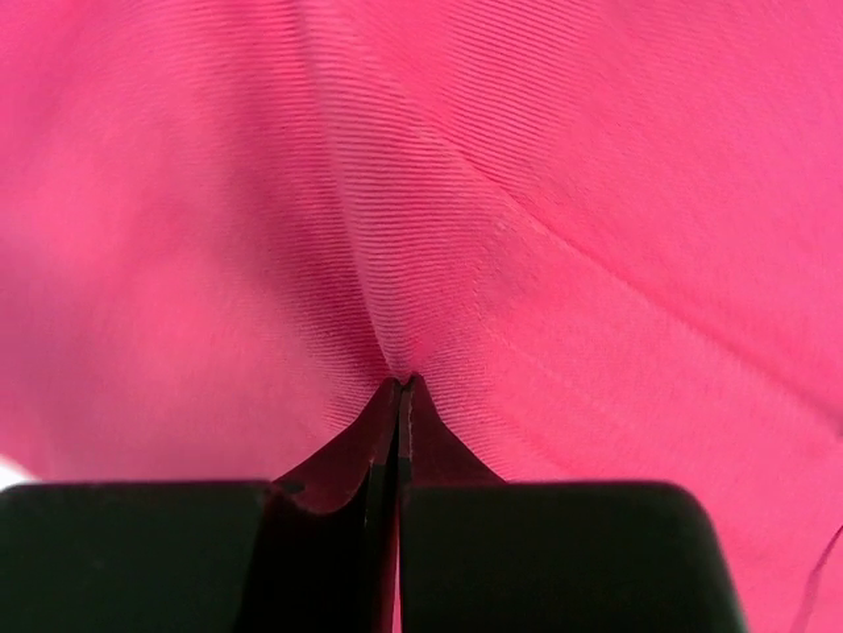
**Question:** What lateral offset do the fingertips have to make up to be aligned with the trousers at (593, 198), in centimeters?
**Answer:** Right 4.8 centimeters.

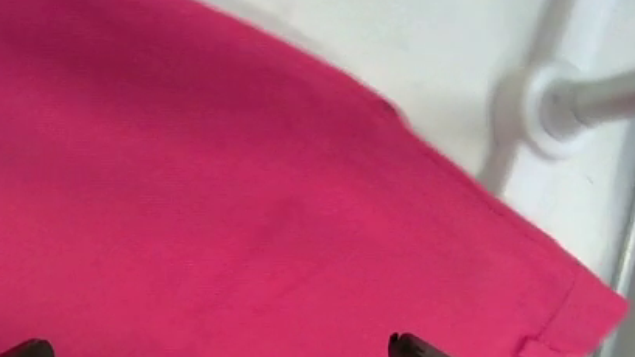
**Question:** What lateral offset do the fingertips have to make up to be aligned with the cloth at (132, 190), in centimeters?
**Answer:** Left 4.3 centimeters.

